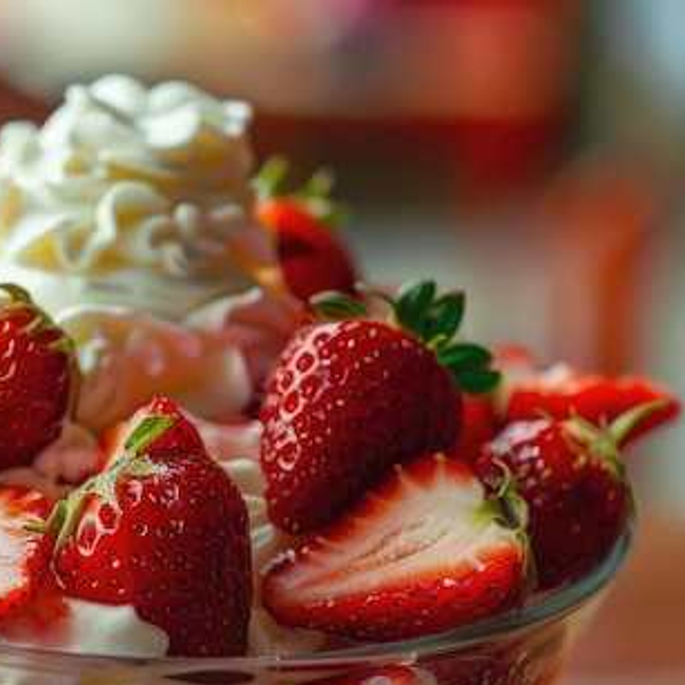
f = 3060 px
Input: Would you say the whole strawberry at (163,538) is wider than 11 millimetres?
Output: Yes
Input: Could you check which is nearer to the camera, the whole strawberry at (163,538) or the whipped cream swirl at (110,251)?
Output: The whole strawberry, I think.
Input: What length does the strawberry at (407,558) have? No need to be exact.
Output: Approximately 37 millimetres.
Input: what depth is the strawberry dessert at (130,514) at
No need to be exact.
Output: Close to 412 millimetres.
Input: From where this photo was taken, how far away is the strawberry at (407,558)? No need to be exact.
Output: 428 millimetres or so.
